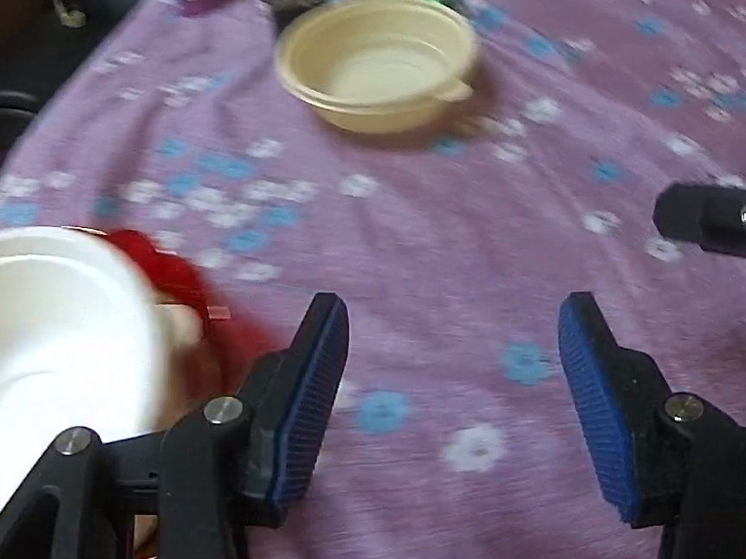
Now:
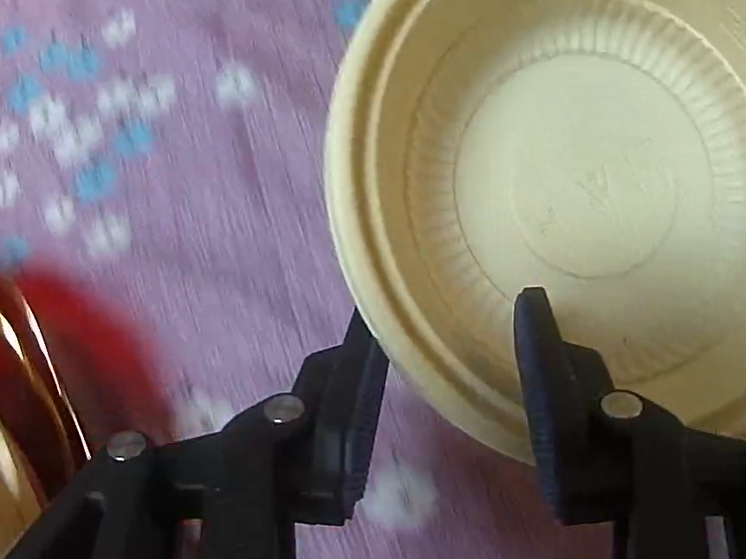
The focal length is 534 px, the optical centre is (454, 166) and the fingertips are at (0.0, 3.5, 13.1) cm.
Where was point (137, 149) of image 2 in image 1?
[282, 222]
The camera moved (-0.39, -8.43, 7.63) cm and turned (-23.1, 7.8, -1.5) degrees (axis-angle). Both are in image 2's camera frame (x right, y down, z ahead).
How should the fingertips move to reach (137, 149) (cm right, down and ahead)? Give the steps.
Match in image 1: (282, 222)
Lens distortion: significant, but it mostly cancels in the depth
With the camera's turn undone = (282, 222) rotated by (23.1, -7.8, 1.5) degrees = (188, -8)
Disparity in y = -8 - 149 = -157 px
Pixels from centre = -8 - 166 = -174 px
Depth = (focal length * move down - pixels from centre * move ahead) / disparity = (534 * (-8.43) - (-174) * 7.63) / (-157) = (-4501.62 - (-1327.62)) / (-157) = -3174 / (-157) = 20.2 cm
Right of the camera ~ -13.8 cm
Down from the camera ~ -0.7 cm
Offset = (right, down, depth) - fingertips = (-13.8, -0.7, 20.2) - (0.0, 3.5, 13.1) = (-13.8, -4.2, 7.1) cm
Is that point where the fingertips would close? no
